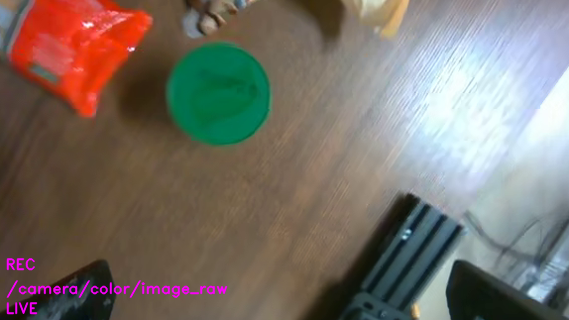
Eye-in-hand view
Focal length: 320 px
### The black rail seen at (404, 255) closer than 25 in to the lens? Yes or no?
yes

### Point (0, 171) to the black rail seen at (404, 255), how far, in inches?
14.8

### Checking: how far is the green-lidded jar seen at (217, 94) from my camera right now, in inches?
8.1

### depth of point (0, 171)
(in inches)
11.1

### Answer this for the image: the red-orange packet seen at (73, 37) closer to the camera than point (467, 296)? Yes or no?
no

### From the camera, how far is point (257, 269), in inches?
12.5

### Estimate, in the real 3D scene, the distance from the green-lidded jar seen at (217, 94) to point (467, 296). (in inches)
6.8

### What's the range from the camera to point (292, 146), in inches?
11.8

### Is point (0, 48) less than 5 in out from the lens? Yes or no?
no

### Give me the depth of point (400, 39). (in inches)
11.4

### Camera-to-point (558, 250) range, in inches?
49.4

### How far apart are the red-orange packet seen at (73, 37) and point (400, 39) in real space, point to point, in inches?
10.7

